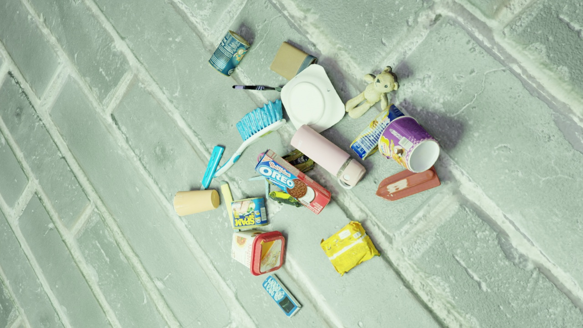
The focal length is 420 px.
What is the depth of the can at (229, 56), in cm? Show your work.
Edges: (240, 36), (217, 70)
True span ≈ 12.1 cm
Apparent span = √((240 − 217)² + (70 − 36)²) = 41 px
Distance from the camera = focal length × true span ÷ apparent span = 420 × 12.1 ÷ 41 = 124.0 cm
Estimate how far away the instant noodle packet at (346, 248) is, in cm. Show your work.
Edges: (330, 261), (369, 236)
True span ≈ 11.8 cm
Apparent span = √((369 − 330)² + (261 − 236)²) = 46 px
Distance from the camera = focal length × true span ÷ apparent span = 420 × 11.8 ÷ 46 = 107.7 cm
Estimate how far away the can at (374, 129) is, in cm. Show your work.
Edges: (398, 109), (356, 153)
True span ≈ 14.7 cm
Apparent span = √((398 − 356)² + (153 − 109)²) = 61 px
Distance from the camera = focal length × true span ÷ apparent span = 420 × 14.7 ÷ 61 = 101.2 cm
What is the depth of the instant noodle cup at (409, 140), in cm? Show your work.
Edges: (385, 128), (434, 163)
True span ≈ 13.6 cm
Apparent span = √((434 − 385)² + (163 − 128)²) = 60 px
Distance from the camera = focal length × true span ÷ apparent span = 420 × 13.6 ÷ 60 = 95.2 cm
